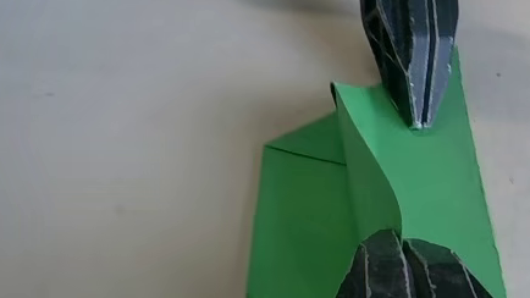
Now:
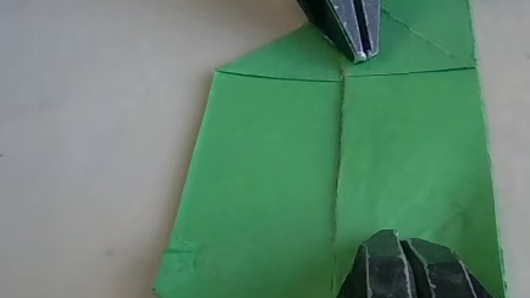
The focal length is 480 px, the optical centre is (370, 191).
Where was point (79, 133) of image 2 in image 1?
[161, 101]
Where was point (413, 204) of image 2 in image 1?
hidden
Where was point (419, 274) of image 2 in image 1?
on the gripper
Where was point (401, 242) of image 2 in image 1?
on the gripper
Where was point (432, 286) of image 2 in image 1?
on the gripper
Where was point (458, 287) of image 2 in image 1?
on the gripper
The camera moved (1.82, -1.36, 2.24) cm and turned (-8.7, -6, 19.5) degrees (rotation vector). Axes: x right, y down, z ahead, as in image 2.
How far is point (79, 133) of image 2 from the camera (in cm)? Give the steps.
Same point in image 1: (161, 101)
Lens distortion: small
Without the rotation = (161, 101) rotated by (8.7, 6, -19.5) degrees = (183, 97)
Parallax in x = 183 − 79 = 104 px
Pixels from centre = 183 − 370 = -187 px
Depth = (focal length × move right − pixels from centre × move ahead) / parallax = (480 × 1.82 − (-187) × 2.24) / 104 = (873.6 − (-418.88)) / 104 = 1292.48 / 104 = 12.4 cm
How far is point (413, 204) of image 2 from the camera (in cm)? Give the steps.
Same point in image 1: hidden, so can't triangulate
Depth ≈ 11.6 cm
